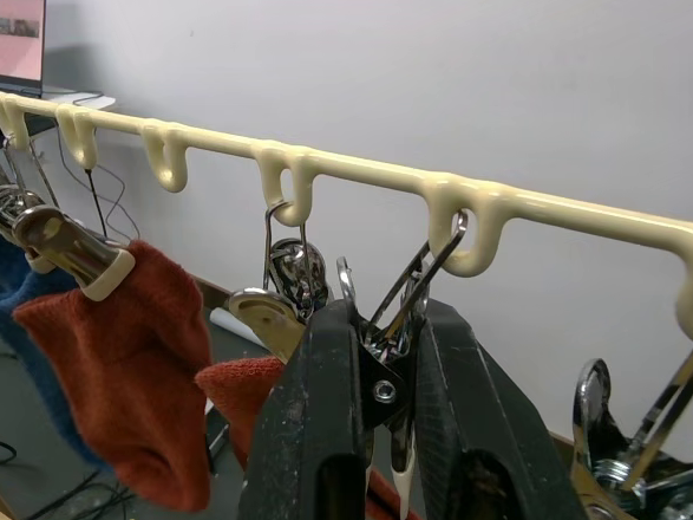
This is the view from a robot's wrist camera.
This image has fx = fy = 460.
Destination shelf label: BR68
Question: From the camera, how far is the metal clip @ <396, 329>?
Answer: 9.0 cm

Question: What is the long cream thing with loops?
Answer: It is a rail with loops for hanging things.

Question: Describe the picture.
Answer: A black gripper holds a metal clip at a cream rail with loops, where red and blue fabric items hang from other clips in front of a pale wall.

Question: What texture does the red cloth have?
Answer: Soft and fuzzy

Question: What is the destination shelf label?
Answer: BR68

